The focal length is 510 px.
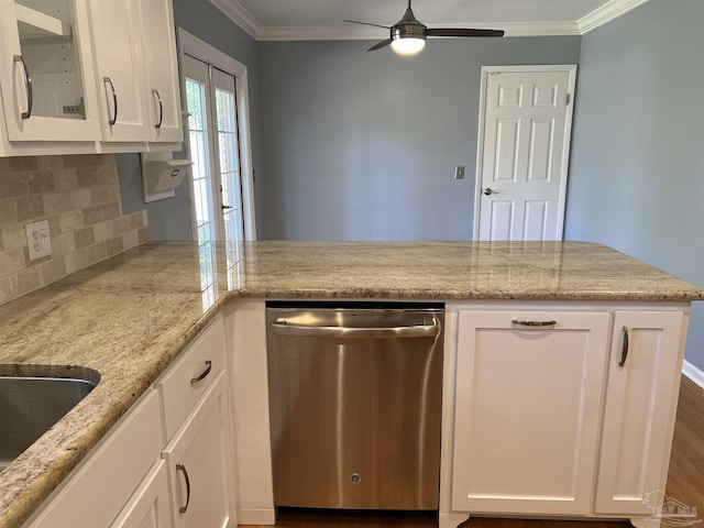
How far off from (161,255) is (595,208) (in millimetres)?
3689

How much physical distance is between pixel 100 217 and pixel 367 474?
1.40 m

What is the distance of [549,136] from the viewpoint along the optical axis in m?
4.80

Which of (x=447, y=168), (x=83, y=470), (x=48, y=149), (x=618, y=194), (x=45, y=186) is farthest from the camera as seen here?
(x=447, y=168)

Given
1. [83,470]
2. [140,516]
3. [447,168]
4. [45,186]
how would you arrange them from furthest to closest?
[447,168], [45,186], [140,516], [83,470]

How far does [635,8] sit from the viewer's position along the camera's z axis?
365 cm

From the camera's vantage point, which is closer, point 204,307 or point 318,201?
point 204,307

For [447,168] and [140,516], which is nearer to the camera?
[140,516]

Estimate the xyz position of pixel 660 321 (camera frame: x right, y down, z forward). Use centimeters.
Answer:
(95, 18, 156)

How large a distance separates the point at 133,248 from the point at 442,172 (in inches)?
133

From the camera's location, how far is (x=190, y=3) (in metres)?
2.97

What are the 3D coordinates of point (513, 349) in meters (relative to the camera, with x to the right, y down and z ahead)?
(0.52, 0.27, 1.63)

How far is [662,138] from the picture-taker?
130 inches

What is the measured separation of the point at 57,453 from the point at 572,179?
4.89 meters

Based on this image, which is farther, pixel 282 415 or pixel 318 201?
pixel 318 201

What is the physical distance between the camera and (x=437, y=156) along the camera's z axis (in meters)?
4.89

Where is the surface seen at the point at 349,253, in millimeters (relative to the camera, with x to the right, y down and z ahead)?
(-11, -43, 2078)

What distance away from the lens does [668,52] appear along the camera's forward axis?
324 cm

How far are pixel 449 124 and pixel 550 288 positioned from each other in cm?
356

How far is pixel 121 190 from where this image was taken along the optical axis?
7.13 feet

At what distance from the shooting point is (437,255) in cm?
203

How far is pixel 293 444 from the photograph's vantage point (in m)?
1.77

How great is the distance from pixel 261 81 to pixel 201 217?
198 centimetres
